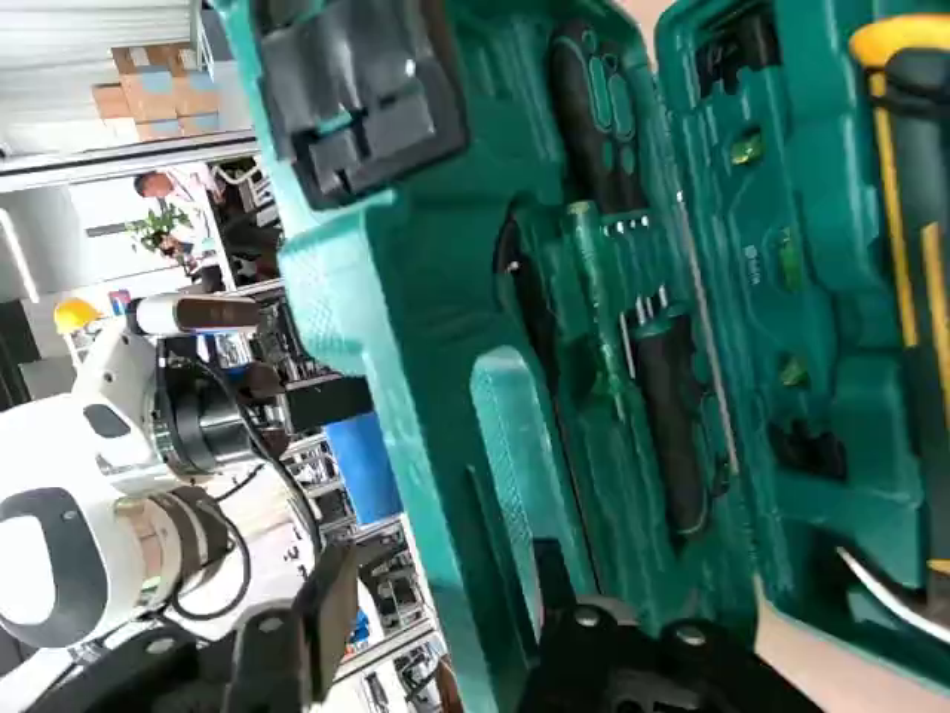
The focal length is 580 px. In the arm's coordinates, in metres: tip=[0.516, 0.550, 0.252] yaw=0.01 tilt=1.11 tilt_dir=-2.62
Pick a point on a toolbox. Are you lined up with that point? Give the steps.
Toolbox: at (615, 285)
Spot straight below the gripper: (533, 519)
Gap right in the image ≈ -0.040 m, after correcting for the viewing angle (in raw pixels, the point is right of the landing spot)
Gap up in the image ≈ 0.043 m
Image right, in the arm's axes = (cos(yaw), sin(yaw)) = (cos(0.01), sin(0.01)) = (1.000, 0.010)
Image up, in the arm's axes = (-sin(yaw), cos(yaw)) = (-0.010, 1.000)
Move = gap right · image right + gap up · image up = -0.040 · (1.000, 0.010) + 0.043 · (-0.010, 1.000) = (-0.040, 0.043) m
Goal = tip + move = (0.516, 0.550) + (-0.040, 0.043) = (0.476, 0.593) m
Distance to move = √((-0.040)² + 0.043²) = 0.059 m
Lined up (within 0.02 m)? 0.059 ≥ 0.02, so no
